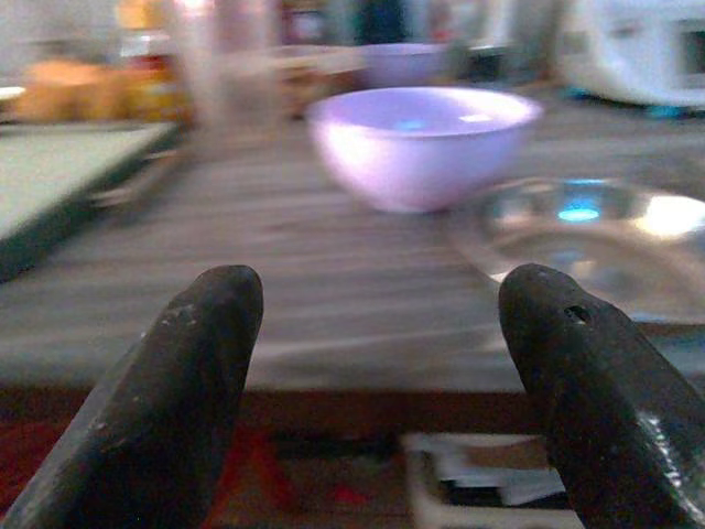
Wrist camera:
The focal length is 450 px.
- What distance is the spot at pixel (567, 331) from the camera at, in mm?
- Estimated at 72 mm.
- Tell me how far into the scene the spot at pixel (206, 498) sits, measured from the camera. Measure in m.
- About 0.071 m.
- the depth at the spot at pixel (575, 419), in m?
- Somewhere near 0.069 m.
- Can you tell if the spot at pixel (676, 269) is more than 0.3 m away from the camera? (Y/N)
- N
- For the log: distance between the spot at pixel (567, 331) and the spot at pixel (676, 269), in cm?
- 19.1 cm or so.
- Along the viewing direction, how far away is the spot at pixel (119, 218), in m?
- That's 0.302 m.
